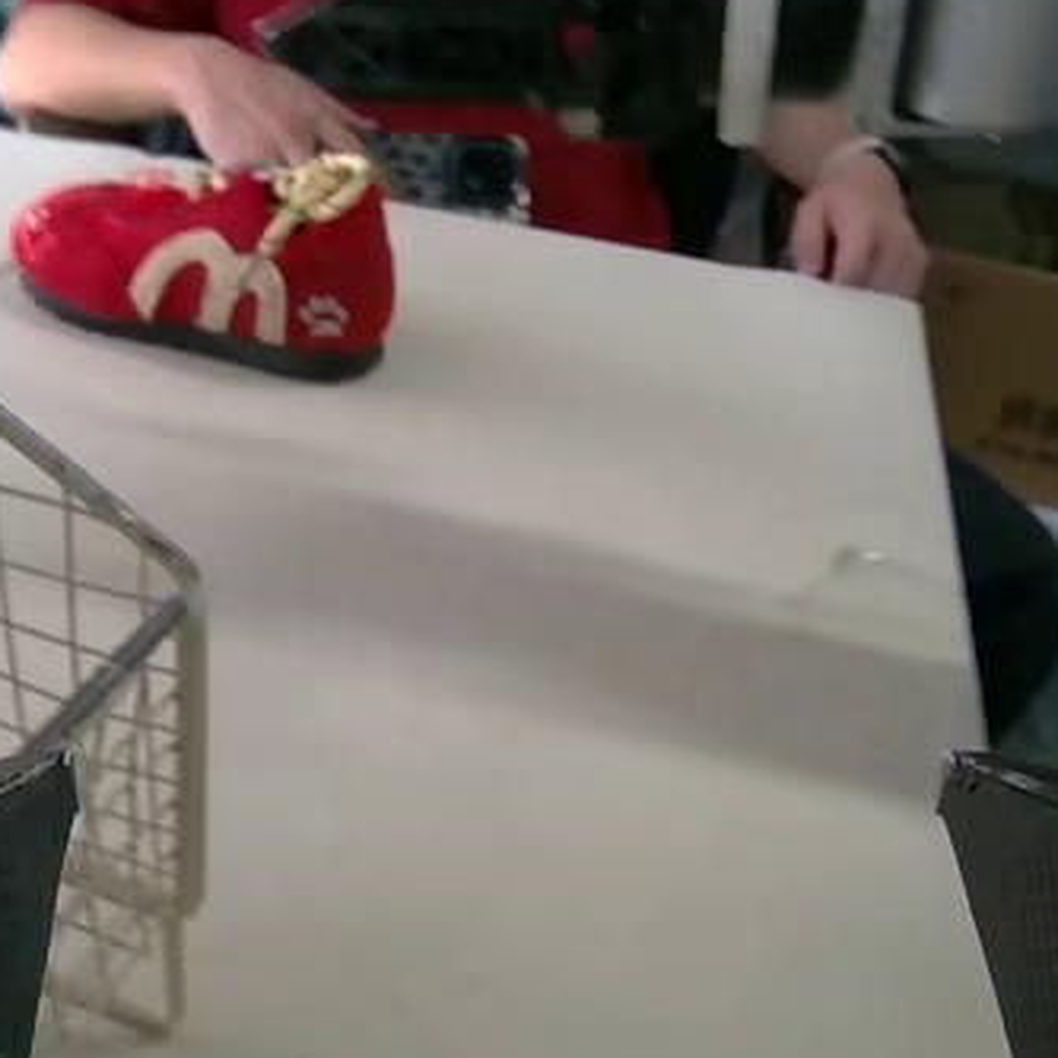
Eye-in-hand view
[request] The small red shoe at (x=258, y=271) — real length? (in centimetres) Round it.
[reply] 14 centimetres
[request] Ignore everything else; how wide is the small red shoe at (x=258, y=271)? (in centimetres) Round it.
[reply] 6 centimetres
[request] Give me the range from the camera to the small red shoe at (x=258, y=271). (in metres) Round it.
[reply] 0.45 metres
